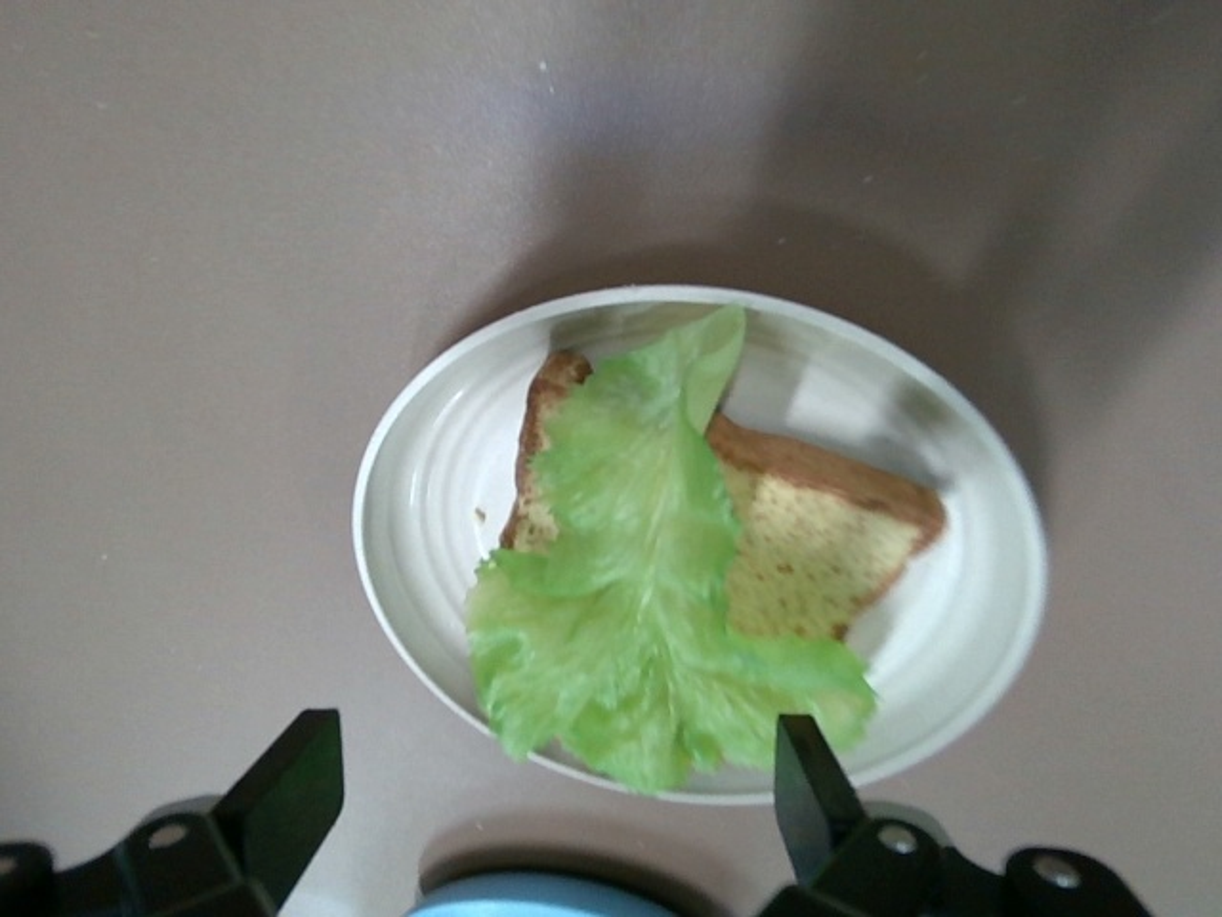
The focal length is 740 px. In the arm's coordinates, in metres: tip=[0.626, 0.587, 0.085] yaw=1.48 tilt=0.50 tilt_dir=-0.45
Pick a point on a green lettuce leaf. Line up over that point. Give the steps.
Green lettuce leaf: at (604, 648)
Going straight down, the gripper lands at: (611, 569)
Gap right in the picture ≈ -0.002 m
Gap up in the picture ≈ -0.029 m
Picture right, in the arm's axes = (cos(yaw), sin(yaw)) = (cos(1.48), sin(1.48)) = (0.091, 0.996)
Picture up, in the arm's axes = (-sin(yaw), cos(yaw)) = (-0.996, 0.091)
Move = gap right × picture right + gap up × picture up = -0.002 × (0.091, 0.996) + (-0.029) × (-0.996, 0.091) = (0.029, -0.005) m
Goal = tip + move = (0.626, 0.587) + (0.029, -0.005) = (0.655, 0.582) m
Distance to move = √(0.029² + (-0.005)²) = 0.029 m
Already lined up (within 0.02 m)? 0.029 ≥ 0.02, so no
